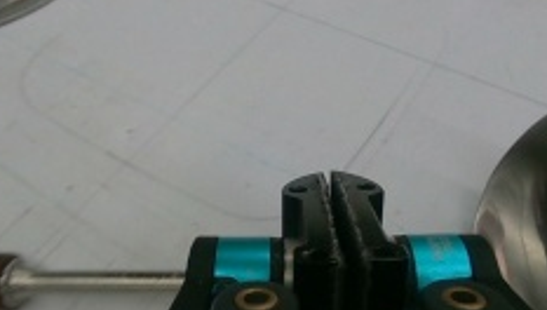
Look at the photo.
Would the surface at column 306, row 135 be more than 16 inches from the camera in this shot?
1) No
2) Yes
1)
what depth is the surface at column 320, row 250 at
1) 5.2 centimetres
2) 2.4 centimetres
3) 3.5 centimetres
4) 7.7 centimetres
4)
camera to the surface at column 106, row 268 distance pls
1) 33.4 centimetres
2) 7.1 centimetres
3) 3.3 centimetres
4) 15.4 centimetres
4)
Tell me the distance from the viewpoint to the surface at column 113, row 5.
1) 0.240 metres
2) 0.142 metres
1)
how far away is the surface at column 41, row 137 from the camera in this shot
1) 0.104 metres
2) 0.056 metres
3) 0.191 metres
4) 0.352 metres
3)
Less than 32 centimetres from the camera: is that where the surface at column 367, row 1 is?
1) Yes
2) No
1)
